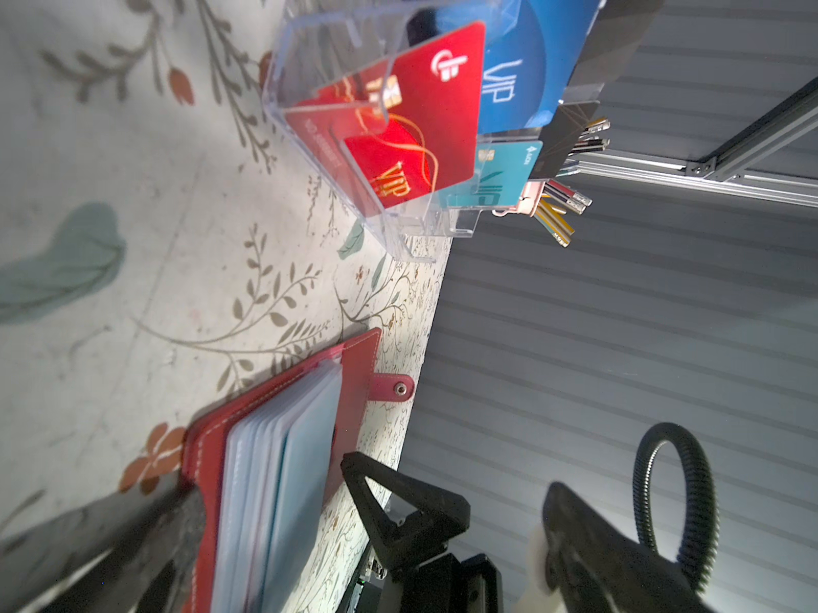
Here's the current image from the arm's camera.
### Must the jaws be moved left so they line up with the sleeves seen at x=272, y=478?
Yep

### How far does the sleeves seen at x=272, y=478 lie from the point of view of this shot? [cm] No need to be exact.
11cm, roughly.

